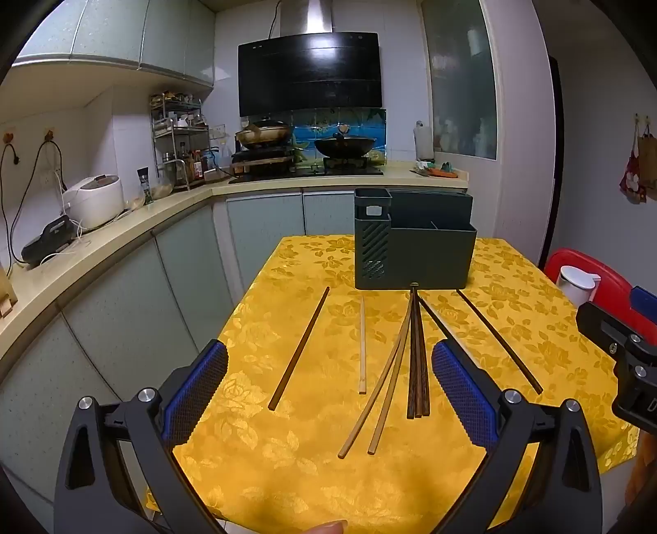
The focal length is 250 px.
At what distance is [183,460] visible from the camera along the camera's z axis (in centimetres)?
16.9

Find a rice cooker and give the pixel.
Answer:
(95, 201)

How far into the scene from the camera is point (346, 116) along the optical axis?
1.357 metres

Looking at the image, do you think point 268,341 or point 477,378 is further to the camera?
point 268,341

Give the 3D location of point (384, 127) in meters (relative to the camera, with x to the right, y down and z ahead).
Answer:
(0.356, -0.920, 1.379)

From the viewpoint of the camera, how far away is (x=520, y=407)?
5.5 cm

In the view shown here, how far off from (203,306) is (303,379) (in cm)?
92.7

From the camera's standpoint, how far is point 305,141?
1451 millimetres

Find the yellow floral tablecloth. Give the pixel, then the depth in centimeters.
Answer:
(288,473), 17.4 centimeters

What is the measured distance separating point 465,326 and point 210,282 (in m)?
1.092

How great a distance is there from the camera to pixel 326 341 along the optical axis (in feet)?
1.099

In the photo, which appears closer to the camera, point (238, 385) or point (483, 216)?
point (238, 385)

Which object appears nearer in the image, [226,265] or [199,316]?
[199,316]

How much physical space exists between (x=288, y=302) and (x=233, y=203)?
860mm

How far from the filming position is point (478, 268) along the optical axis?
487mm

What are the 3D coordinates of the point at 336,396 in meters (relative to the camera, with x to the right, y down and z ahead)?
(0.009, 0.135, 0.254)

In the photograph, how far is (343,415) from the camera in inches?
9.12

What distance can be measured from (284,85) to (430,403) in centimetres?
158.2

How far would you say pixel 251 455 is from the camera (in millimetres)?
188

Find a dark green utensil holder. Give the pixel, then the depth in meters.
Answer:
(427, 255), 0.399 meters
